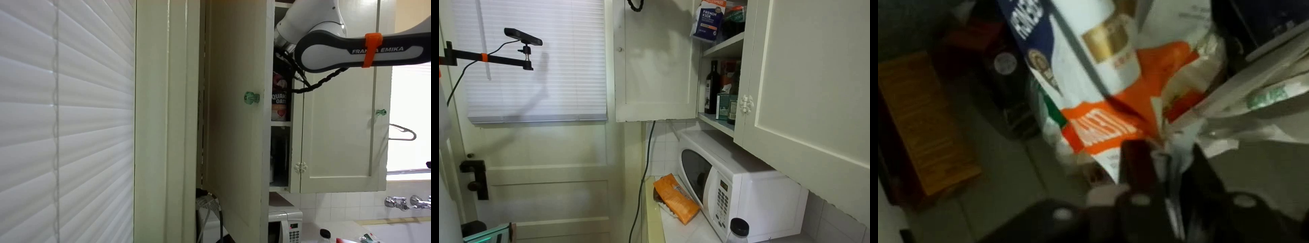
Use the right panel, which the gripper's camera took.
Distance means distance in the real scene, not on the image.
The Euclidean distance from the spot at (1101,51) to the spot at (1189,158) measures 0.039 meters.
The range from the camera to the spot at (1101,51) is 0.157 meters.
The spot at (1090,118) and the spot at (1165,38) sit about 0.035 meters from each other.
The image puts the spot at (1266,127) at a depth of 0.268 meters.
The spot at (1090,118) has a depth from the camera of 0.173 meters.
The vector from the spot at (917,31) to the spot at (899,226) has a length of 0.182 meters.
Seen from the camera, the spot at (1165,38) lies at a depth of 0.174 meters.
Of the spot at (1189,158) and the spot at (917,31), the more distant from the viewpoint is the spot at (917,31).
